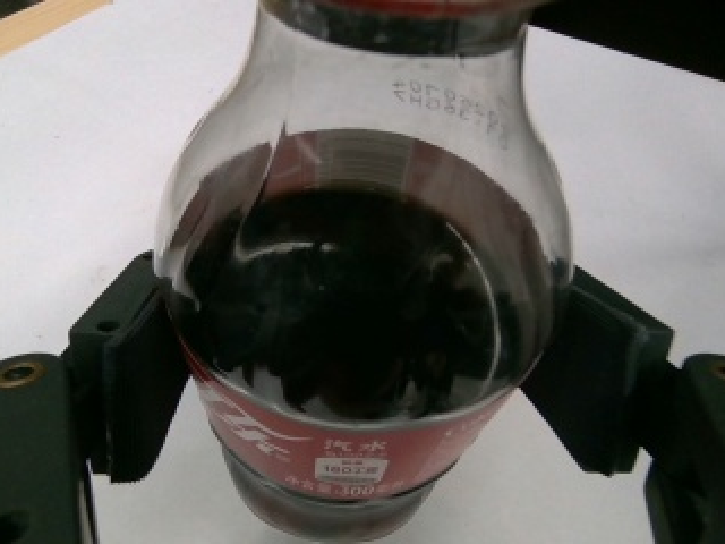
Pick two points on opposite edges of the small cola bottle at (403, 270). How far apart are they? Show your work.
Actual size ≈ 6.8 cm
Opposite edges: (157, 270), (569, 270)
Size in the image = 569 - 157 = 412 px
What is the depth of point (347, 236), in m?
0.065
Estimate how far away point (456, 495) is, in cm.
18.3
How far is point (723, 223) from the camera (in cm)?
27.2
